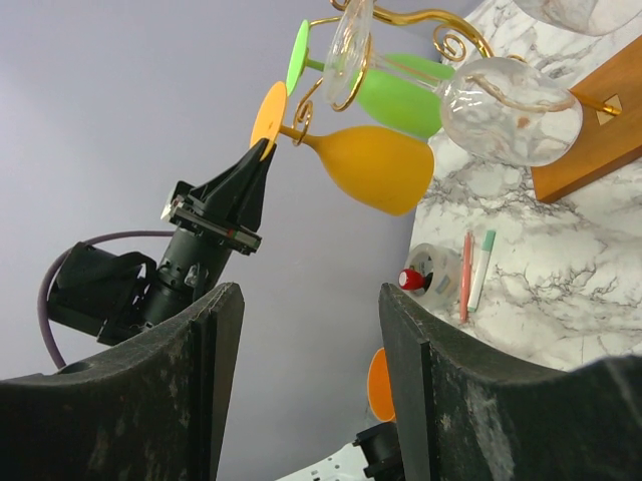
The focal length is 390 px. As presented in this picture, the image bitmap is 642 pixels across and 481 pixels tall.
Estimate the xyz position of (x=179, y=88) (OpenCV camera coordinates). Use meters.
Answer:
(-0.262, -0.280, 0.706)

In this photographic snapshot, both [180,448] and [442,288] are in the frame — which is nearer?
[180,448]

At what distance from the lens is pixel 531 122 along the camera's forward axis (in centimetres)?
27.4

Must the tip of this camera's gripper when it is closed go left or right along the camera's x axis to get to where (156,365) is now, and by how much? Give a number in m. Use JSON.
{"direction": "left", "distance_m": 0.027}

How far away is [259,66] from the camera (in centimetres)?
75.2

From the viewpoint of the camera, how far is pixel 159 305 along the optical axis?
34.8 centimetres

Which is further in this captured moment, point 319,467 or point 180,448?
point 319,467

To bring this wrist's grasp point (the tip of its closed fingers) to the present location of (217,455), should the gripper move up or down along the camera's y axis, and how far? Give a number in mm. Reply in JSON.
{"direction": "down", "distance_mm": 43}

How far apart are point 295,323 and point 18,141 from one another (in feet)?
1.839

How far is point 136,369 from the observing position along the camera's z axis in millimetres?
72

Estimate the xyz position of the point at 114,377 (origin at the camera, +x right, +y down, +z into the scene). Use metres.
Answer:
(-0.035, 0.022, 0.065)

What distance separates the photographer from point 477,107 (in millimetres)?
276

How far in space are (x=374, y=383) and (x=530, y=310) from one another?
0.706ft

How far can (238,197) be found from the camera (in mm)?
346

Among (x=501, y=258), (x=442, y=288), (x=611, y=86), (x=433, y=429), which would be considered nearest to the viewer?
(x=433, y=429)

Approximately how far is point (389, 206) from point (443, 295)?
292 mm

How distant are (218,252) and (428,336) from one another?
0.296 m

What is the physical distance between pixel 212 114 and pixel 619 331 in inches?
26.97

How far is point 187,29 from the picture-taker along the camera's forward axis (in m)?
0.711

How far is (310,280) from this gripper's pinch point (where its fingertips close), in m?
0.630

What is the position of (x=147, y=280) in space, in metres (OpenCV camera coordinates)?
(-0.159, 0.033, 0.355)

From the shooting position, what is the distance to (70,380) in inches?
2.43

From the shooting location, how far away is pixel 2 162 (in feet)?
2.042

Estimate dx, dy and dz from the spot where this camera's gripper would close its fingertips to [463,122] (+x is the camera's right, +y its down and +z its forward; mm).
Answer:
(108, -108, 138)

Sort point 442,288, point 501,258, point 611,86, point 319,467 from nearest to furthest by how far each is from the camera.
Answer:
1. point 611,86
2. point 319,467
3. point 501,258
4. point 442,288

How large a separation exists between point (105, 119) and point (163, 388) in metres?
0.723
